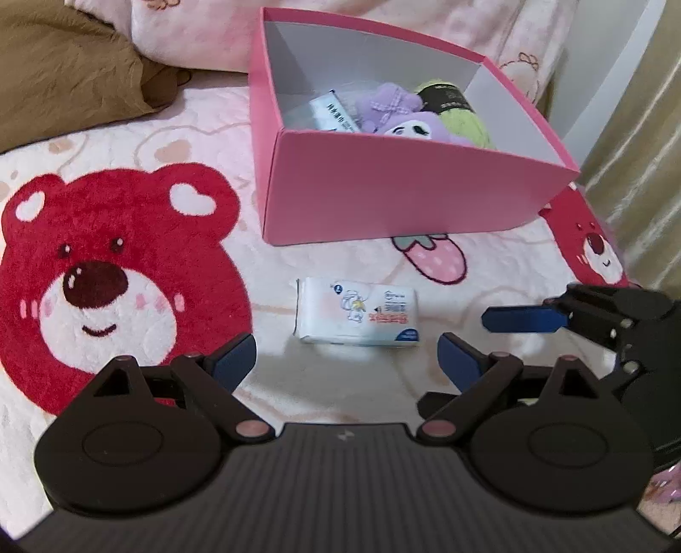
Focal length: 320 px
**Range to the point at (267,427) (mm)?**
Estimated at 61 millimeters.

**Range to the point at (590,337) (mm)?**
Estimated at 138 millimeters.

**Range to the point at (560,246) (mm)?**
Estimated at 325 millimeters.

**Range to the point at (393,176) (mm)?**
Estimated at 188 millimeters.

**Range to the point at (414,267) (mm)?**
Estimated at 257 millimeters.

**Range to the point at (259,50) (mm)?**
Estimated at 198 millimeters.

